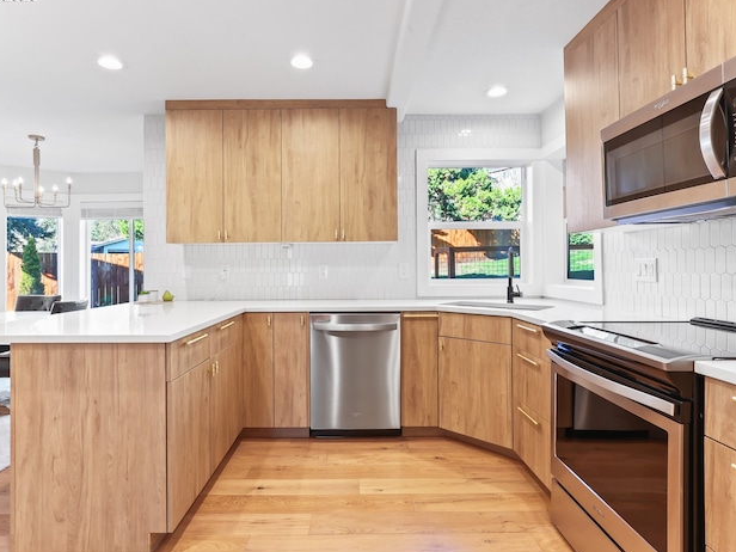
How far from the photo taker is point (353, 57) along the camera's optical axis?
274 centimetres

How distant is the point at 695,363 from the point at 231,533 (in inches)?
74.2

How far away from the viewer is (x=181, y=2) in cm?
216

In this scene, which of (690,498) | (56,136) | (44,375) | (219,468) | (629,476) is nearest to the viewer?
(690,498)

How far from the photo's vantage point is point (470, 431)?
2937 mm

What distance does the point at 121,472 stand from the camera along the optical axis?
5.96 ft

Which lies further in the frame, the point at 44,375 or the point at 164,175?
the point at 164,175

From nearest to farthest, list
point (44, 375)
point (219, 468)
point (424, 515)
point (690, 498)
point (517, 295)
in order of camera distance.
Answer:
1. point (690, 498)
2. point (44, 375)
3. point (424, 515)
4. point (219, 468)
5. point (517, 295)

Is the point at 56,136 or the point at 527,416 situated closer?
the point at 527,416

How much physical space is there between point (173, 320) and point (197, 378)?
0.30 metres

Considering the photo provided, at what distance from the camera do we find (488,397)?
2840 millimetres

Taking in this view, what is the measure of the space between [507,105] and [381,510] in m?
2.92

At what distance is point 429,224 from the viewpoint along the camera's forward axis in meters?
3.82

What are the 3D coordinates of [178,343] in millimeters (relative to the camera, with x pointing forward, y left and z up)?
(1934, 792, -282)

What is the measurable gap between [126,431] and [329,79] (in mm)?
2371

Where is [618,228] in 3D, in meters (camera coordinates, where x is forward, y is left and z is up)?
(2.38, -1.29, 0.24)

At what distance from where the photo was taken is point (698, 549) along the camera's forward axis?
122 cm

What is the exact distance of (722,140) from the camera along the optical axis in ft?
4.43

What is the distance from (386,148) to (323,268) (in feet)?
3.44

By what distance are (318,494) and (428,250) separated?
6.71ft

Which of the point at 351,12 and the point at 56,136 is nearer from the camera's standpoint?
the point at 351,12

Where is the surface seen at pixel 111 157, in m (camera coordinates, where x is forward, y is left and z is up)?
(5.15, 2.86, 1.33)

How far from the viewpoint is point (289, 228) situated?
3410 millimetres
